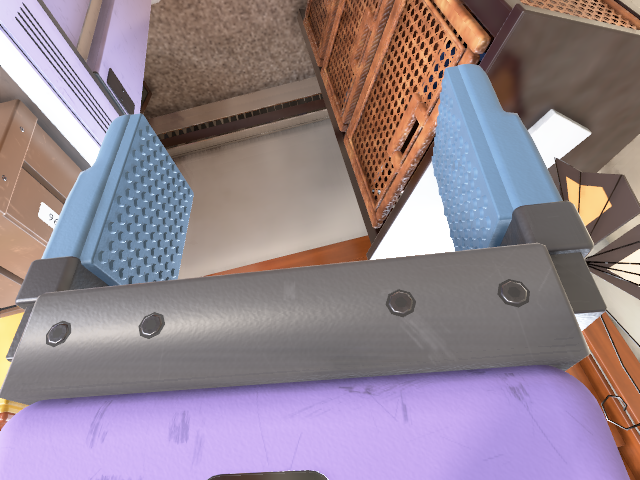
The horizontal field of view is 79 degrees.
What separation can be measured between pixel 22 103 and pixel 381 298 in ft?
1.765

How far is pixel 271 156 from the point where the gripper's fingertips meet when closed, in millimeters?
1305

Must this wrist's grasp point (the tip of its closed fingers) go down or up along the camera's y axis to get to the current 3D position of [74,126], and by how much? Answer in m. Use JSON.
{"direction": "up", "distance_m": 0.109}

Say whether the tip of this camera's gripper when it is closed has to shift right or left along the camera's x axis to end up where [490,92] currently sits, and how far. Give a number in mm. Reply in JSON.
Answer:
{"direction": "right", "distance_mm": 50}

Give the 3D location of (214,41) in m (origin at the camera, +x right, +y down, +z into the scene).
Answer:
(-0.369, -0.694, 1.358)

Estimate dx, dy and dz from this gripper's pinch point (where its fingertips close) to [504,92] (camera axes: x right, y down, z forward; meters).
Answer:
(0.246, -0.158, 0.377)

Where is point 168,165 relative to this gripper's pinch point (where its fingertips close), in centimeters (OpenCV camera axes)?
(-4.4, 0.8, 0.2)

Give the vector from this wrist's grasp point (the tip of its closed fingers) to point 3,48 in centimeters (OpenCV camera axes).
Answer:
(-31.7, -16.3, 27.1)

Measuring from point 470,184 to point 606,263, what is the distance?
20.45 inches

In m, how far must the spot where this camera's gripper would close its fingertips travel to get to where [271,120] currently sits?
1.390

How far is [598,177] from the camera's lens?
0.504 metres

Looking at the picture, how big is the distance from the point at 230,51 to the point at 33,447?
154.0 centimetres

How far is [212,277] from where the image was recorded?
7.2 cm

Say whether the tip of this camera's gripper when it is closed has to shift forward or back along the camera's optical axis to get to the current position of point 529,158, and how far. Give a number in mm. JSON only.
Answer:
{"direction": "back", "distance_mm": 43}

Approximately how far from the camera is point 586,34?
0.457 meters

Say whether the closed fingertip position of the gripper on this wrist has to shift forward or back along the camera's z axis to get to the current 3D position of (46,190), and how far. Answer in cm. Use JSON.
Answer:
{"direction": "forward", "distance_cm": 32.1}

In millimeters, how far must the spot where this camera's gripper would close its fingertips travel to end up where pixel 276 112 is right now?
1394

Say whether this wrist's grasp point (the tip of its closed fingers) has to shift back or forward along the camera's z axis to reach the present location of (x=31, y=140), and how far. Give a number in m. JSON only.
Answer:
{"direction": "forward", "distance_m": 0.316}

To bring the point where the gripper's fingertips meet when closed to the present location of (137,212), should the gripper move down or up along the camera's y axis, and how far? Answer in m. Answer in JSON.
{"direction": "down", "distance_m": 0.025}

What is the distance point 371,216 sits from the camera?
0.788 meters
